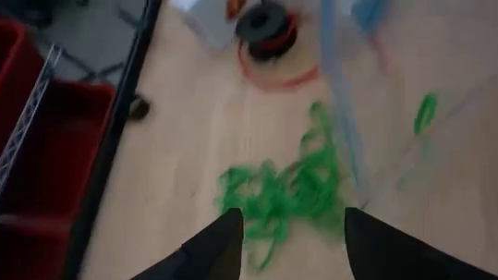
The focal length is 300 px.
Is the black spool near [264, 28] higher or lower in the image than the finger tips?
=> higher
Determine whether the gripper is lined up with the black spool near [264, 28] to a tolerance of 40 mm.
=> no
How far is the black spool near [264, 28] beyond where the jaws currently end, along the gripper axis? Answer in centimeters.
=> 26.9 cm
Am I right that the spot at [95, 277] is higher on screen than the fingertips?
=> no
